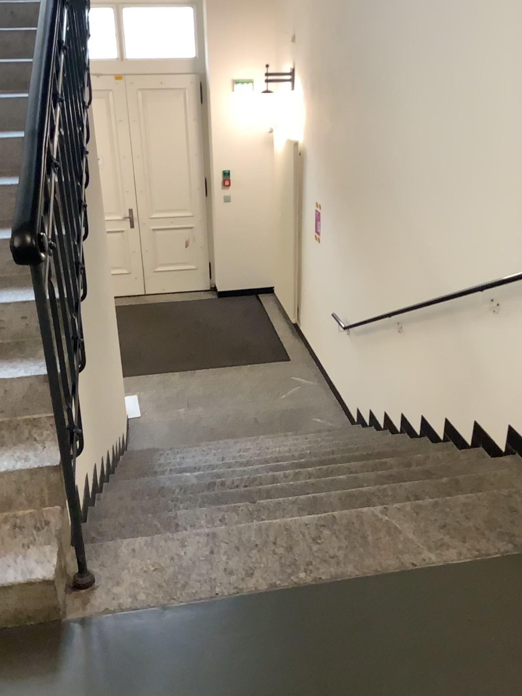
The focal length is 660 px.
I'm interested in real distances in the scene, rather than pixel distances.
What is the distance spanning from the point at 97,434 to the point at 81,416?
5.3 inches

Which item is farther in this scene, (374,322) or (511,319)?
(374,322)

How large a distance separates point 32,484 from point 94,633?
1.55 ft

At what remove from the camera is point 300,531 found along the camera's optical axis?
85.5 inches

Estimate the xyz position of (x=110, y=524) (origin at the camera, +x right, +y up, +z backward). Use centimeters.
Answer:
(-54, -63, -239)

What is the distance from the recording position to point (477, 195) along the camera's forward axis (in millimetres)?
3163

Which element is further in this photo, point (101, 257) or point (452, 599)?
point (101, 257)

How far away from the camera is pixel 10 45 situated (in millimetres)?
3605

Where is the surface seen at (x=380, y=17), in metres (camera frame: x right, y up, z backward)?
(0.77, 2.12, -4.15)

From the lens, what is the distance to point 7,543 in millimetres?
1895

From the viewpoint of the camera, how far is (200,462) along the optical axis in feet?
12.3

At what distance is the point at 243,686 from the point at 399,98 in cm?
341

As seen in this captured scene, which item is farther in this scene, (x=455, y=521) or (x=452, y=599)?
(x=455, y=521)

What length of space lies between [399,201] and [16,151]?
2263 millimetres

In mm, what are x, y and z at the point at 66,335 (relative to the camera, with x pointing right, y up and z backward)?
(-478, 32, -1630)

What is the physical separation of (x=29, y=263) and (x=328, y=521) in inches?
49.1

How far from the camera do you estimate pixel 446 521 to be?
2175 millimetres

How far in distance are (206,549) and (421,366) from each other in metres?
2.35

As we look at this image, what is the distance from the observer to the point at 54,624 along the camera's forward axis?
6.02ft

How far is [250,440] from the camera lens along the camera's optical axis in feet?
14.4

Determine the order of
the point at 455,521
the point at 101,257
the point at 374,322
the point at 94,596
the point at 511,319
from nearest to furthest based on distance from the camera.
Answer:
1. the point at 94,596
2. the point at 455,521
3. the point at 511,319
4. the point at 101,257
5. the point at 374,322

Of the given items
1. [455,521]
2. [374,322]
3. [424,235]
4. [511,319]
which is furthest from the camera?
[374,322]

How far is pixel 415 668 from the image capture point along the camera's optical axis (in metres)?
1.70
